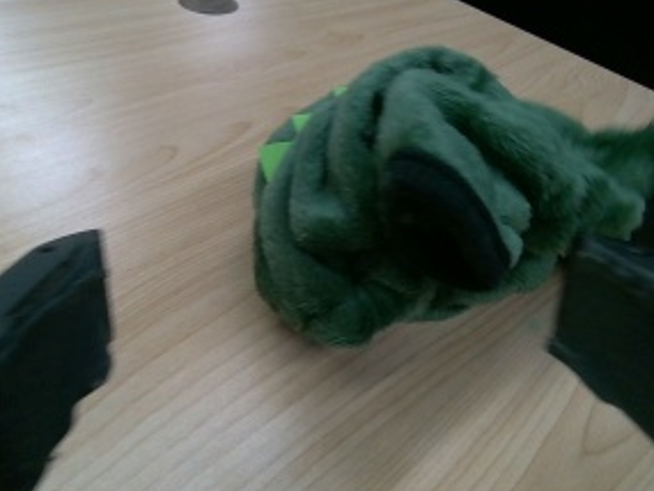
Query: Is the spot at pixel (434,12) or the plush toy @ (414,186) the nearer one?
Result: the plush toy @ (414,186)
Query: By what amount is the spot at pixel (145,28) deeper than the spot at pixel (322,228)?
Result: 19.9 cm
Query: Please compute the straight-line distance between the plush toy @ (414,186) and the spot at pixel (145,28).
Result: 30.8 cm
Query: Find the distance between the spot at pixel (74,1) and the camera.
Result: 36.1 cm
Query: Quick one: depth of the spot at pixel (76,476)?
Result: 14.0 cm
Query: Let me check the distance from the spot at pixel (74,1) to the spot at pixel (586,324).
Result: 41.3 cm
